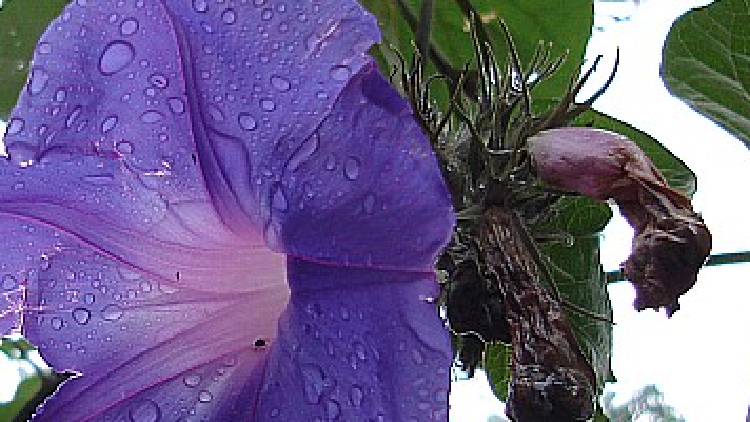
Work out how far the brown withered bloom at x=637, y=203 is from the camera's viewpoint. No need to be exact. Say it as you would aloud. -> twenty-three centimetres
